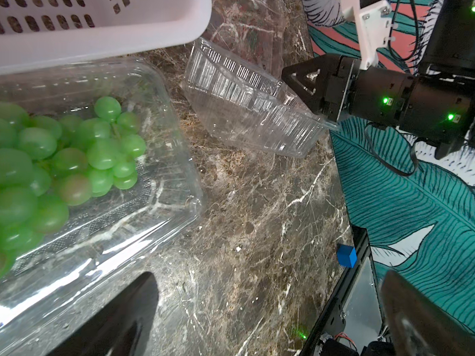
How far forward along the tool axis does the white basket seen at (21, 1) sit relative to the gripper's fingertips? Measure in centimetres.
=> 13.8 cm.
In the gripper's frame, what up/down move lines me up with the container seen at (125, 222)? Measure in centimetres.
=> 6.3 cm down.
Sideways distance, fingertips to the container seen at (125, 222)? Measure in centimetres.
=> 13.1 cm to the left.
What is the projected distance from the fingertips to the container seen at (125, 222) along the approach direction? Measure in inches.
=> 4.0 in.
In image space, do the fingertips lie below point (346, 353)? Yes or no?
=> No.
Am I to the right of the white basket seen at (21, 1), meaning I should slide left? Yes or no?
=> Yes.
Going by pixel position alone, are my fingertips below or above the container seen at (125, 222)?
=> Below.
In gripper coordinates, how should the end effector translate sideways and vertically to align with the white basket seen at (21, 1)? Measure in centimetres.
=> 18.3 cm to the left, then 10.5 cm up.
